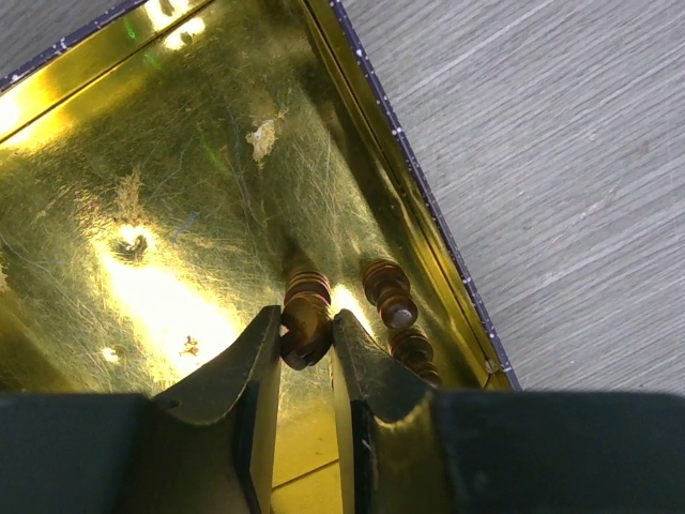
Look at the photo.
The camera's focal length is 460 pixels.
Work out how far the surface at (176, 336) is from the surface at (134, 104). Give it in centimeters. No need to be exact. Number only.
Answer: 8
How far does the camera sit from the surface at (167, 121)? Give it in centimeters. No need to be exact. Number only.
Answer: 14
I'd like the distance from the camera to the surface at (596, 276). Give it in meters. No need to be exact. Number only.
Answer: 0.18
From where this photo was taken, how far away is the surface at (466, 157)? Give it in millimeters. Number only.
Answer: 160
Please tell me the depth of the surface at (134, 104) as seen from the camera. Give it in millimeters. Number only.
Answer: 138
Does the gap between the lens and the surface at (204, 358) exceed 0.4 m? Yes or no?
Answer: no
